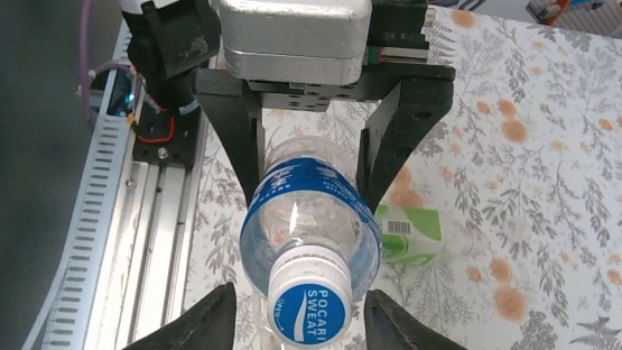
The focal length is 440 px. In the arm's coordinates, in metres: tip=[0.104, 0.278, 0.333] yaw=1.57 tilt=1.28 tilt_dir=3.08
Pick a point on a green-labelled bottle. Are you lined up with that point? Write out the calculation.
Green-labelled bottle: at (409, 230)
Where the gripper would land if it went straight down: (299, 298)
Gap right in the picture ≈ 0.164 m
Gap up in the picture ≈ 0.158 m
Picture right, in the arm's axes = (cos(yaw), sin(yaw)) = (cos(1.57), sin(1.57)) = (0.001, 1.000)
Picture up, in the arm's axes = (-sin(yaw), cos(yaw)) = (-1.000, 0.001)
Move = gap right × picture right + gap up × picture up = 0.164 × (0.001, 1.000) + 0.158 × (-1.000, 0.001) = (-0.158, 0.164) m
New position = tip + move = (0.104, 0.278) + (-0.158, 0.164) = (-0.054, 0.442) m
Length of the move = √((-0.158)² + 0.164²) = 0.228 m
Lined up (within 0.02 m)? 0.228 ≥ 0.02, so no
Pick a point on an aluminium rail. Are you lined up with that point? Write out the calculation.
Aluminium rail: at (158, 256)
Where the gripper would land if it went straight down: (299, 298)
Gap right in the picture ≈ -0.100 m
Gap up in the picture ≈ 0.133 m
Picture right, in the arm's axes = (cos(yaw), sin(yaw)) = (cos(1.57), sin(1.57)) = (0.001, 1.000)
Picture up, in the arm's axes = (-sin(yaw), cos(yaw)) = (-1.000, 0.001)
Move = gap right × picture right + gap up × picture up = -0.100 × (0.001, 1.000) + 0.133 × (-1.000, 0.001) = (-0.133, -0.100) m
New position = tip + move = (0.104, 0.278) + (-0.133, -0.100) = (-0.029, 0.178) m
Length of the move = √((-0.133)² + (-0.100)²) = 0.166 m
Lined up (within 0.02 m)? 0.166 ≥ 0.02, so no
